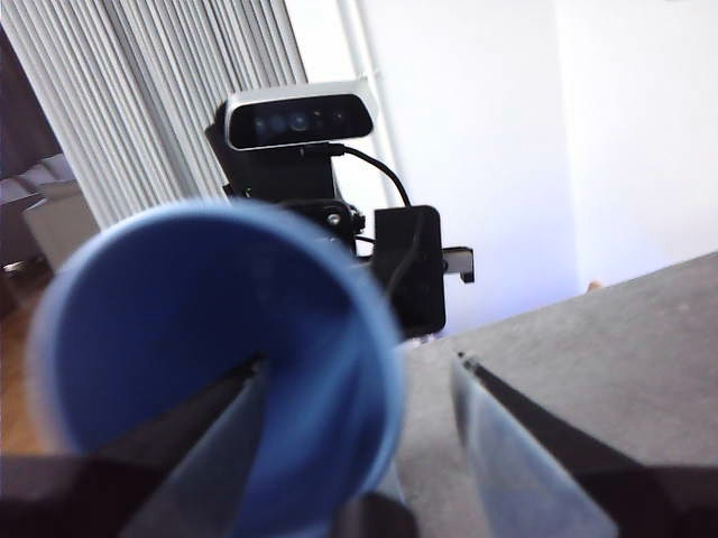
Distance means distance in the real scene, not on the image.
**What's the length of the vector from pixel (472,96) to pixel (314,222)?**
123.4 cm

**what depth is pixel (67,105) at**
I'd estimate 131.6 cm.

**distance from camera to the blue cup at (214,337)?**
The depth is 16.0 cm.

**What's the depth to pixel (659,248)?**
I'd say 121.2 cm.

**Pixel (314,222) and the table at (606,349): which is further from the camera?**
I'd go with the table at (606,349).

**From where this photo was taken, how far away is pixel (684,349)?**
78.8 cm.

